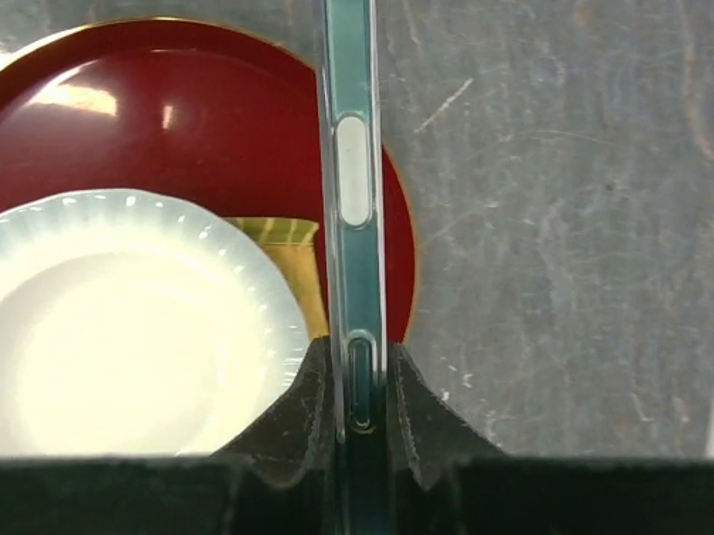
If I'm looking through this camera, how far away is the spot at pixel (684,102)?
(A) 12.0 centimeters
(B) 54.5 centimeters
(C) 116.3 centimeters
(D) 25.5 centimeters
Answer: (B) 54.5 centimeters
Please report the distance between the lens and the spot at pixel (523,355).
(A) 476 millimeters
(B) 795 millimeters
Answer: (A) 476 millimeters
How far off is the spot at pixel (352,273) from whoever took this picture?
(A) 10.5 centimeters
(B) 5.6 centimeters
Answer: (A) 10.5 centimeters
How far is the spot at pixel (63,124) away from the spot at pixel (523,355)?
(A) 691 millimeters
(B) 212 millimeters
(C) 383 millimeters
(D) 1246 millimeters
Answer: (C) 383 millimeters
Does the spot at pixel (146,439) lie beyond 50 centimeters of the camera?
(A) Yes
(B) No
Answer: (B) No
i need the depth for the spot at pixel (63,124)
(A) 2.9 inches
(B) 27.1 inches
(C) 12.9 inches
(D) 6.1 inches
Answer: (C) 12.9 inches
